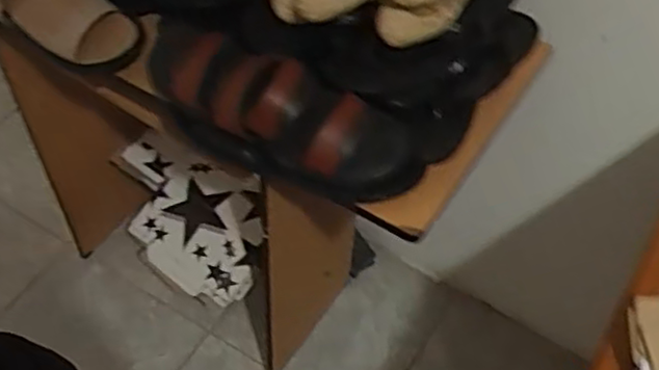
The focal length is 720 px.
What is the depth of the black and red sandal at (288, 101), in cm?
84.4
